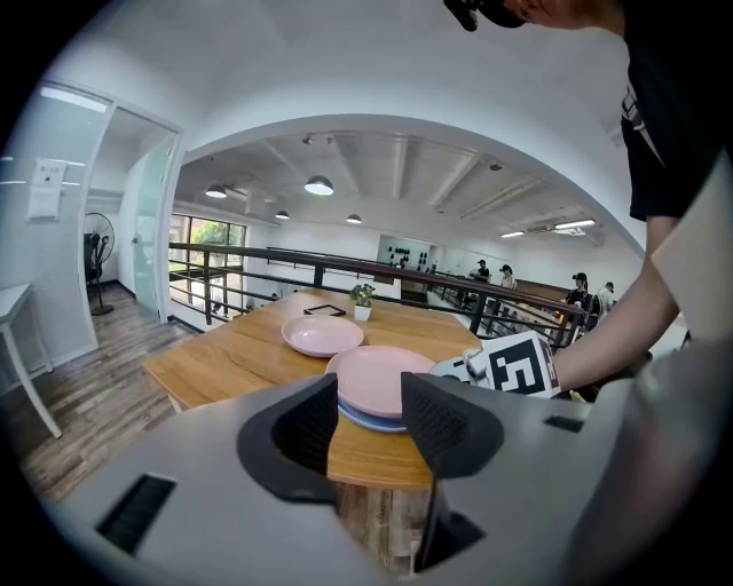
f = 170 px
> Looking at this photo, what's the depth of the blue plate @ (364, 420)?
The depth is 0.8 ft.
> Camera distance of the spot at (250, 173)?
Its depth is about 12.6 ft.
> I need the actual distance from the blue plate @ (364, 420) to the spot at (268, 144), not the on-screen one.
I'd say 15.3 ft.
> What's the as-the-crow-flies distance from the spot at (363, 144) to the spot at (326, 214)?
~10.4 ft
> What's the distance between the spot at (250, 173) and the spot at (474, 185)?
Roughly 20.3 ft in a straight line.
> Depth reading at the spot at (318, 199)?
That's 19.0 ft.
> Give me the range from the camera to the spot at (474, 185).
The spot at (474, 185) sits about 11.9 ft away.
